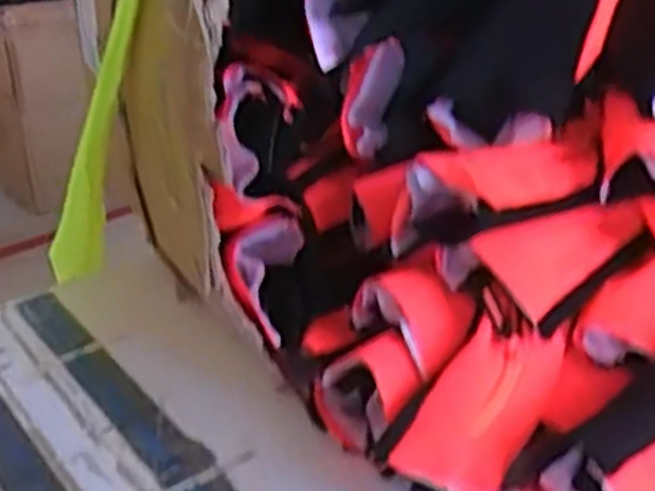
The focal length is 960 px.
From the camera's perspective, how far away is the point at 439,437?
23.12 inches

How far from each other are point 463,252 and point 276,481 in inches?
8.33

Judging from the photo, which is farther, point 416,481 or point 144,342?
point 144,342

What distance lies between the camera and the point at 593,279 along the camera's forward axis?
0.665 m

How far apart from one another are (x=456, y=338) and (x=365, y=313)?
7.4 cm

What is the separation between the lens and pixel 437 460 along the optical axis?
0.586m

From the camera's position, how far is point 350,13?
25.29 inches

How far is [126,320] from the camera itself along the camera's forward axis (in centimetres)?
88.8

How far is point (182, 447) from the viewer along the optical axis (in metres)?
0.734

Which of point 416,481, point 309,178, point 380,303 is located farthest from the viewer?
point 309,178

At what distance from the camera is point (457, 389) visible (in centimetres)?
59.7

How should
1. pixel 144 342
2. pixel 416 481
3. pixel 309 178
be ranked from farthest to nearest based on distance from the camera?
pixel 144 342, pixel 309 178, pixel 416 481

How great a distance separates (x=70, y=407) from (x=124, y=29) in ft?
1.007

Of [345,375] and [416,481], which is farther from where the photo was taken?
[345,375]

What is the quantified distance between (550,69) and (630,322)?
183 mm

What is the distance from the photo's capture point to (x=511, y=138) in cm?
65.9

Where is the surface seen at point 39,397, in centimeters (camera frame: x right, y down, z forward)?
(-23.8, 12.5, 79.5)

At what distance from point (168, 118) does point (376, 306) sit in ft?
0.764

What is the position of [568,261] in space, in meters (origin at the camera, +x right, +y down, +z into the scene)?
(0.163, 0.010, 0.654)

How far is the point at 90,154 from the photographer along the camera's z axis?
2.708 ft

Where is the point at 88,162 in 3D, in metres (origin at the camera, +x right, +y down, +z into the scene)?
(-0.209, -0.072, 0.836)

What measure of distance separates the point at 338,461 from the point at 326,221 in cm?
18.1
